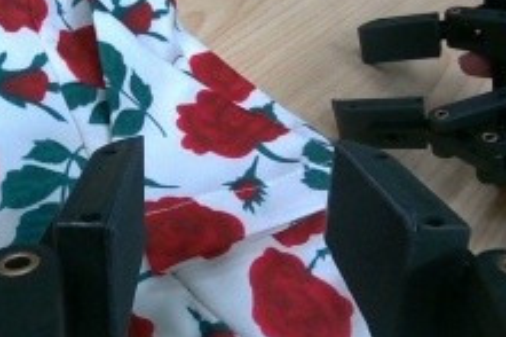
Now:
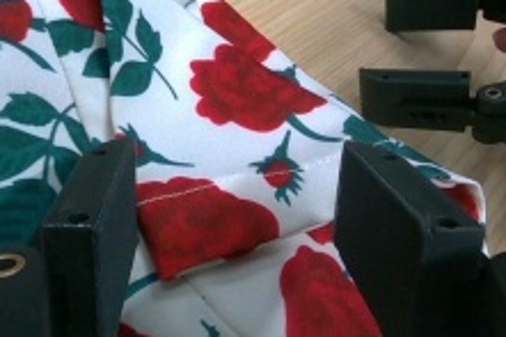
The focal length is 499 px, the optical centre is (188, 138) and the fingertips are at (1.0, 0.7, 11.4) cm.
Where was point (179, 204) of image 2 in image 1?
[166, 217]
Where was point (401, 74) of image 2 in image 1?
[365, 102]
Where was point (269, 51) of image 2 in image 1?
[249, 91]
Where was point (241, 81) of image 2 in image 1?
[218, 118]
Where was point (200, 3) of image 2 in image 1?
[188, 56]
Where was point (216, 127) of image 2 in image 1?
[197, 156]
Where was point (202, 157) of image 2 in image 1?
[186, 180]
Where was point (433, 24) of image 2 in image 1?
[403, 54]
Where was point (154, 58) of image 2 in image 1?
[146, 105]
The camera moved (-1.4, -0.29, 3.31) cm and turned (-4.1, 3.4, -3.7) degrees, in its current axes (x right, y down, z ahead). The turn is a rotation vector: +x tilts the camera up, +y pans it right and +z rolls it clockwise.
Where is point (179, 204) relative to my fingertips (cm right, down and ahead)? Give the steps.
Same point in image 1: (166, 217)
Lens distortion: small
With the camera's turn undone = (166, 217) rotated by (4.1, -3.4, 3.7) degrees = (133, 179)
Disparity in x = 133 - 179 = -46 px
Pixels from centre = 133 - 188 = -55 px
Depth = (focal length · move right - pixels from centre · move ahead) / disparity = (499 · (-1.4) - (-55) · 3.31) / (-46) = (-698.6 - (-182.05)) / (-46) = -516.55 / (-46) = 11.2 cm
Right of the camera = (x - centre x) · depth / focal length = (179 - 188) · 11.2 / 499 = -0.2 cm
Down from the camera = (y - centre y) · depth / focal length = (204 - 138) · 11.2 / 499 = 1.5 cm
From the fingertips = (right, down, depth) - fingertips = (-0.2, 1.5, 11.2) - (1.0, 0.7, 11.4) = (-1.2, 0.8, -0.2) cm
Would the fingertips close on that exact spot? yes
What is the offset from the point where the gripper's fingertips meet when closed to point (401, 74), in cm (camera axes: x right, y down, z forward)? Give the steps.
Same point in image 1: (365, 102)
Lens distortion: small
With the camera's turn undone = (365, 102) rotated by (4.1, -3.4, 3.7) degrees = (336, 77)
Disparity in x = 336 - 401 = -65 px
Pixels from centre = 336 - 188 = 148 px
Depth = (focal length · move right - pixels from centre · move ahead) / disparity = (499 · (-1.4) - 148 · 3.31) / (-65) = (-698.6 - 489.88) / (-65) = -1188.48 / (-65) = 18.3 cm
Right of the camera = (x - centre x) · depth / focal length = (401 - 188) · 18.3 / 499 = 7.8 cm
Down from the camera = (y - centre y) · depth / focal length = (74 - 138) · 18.3 / 499 = -2.3 cm
From the fingertips = (right, down, depth) - fingertips = (7.8, -2.3, 18.3) - (1.0, 0.7, 11.4) = (6.8, -3.0, 6.9) cm
Would the fingertips close on that exact spot? no
